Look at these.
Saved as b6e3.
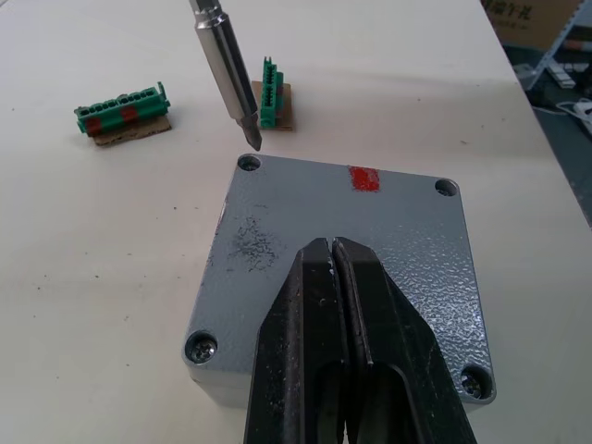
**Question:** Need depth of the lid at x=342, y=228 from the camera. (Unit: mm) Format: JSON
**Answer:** {"answer_mm": 111}

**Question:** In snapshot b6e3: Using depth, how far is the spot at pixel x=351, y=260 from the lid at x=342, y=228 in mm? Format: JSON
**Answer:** {"answer_mm": 24}

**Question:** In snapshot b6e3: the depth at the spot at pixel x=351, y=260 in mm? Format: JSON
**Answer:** {"answer_mm": 88}

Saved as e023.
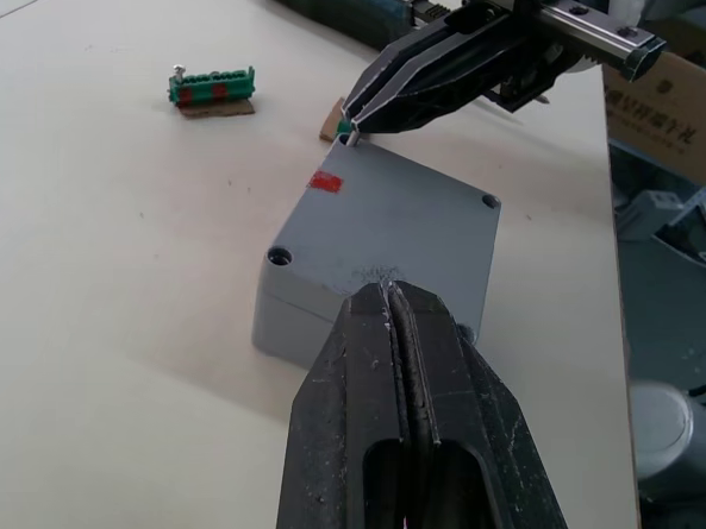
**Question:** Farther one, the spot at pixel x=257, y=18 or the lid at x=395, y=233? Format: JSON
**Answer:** {"answer": "spot at pixel x=257, y=18"}

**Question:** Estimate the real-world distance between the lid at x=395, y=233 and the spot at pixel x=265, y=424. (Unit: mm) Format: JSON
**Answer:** {"answer_mm": 85}

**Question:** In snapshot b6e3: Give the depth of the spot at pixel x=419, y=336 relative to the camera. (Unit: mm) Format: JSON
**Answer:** {"answer_mm": 65}

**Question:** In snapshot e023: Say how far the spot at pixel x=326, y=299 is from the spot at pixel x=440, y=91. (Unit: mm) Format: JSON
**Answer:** {"answer_mm": 89}

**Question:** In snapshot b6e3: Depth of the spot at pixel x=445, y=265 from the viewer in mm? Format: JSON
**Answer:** {"answer_mm": 107}

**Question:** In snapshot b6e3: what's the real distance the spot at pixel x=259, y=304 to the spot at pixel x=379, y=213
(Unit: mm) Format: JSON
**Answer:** {"answer_mm": 48}

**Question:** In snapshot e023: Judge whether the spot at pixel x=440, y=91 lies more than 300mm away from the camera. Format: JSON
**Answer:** {"answer": false}

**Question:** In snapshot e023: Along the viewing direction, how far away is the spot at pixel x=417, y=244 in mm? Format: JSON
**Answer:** {"answer_mm": 171}

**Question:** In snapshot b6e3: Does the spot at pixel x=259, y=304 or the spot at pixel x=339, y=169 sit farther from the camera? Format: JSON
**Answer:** {"answer": "spot at pixel x=339, y=169"}

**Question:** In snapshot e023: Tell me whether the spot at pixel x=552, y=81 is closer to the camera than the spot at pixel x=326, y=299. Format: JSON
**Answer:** {"answer": false}

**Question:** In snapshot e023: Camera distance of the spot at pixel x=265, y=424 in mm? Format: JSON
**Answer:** {"answer_mm": 173}

